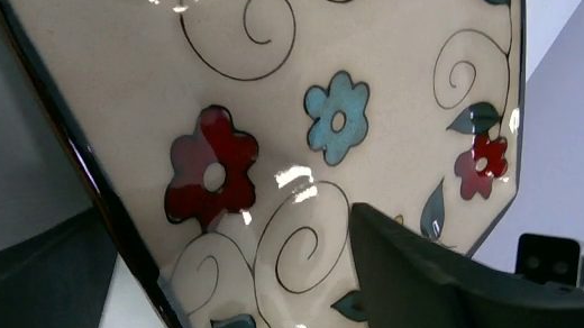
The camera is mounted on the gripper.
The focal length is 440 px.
The square floral plate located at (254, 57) is at a depth of 13 cm.
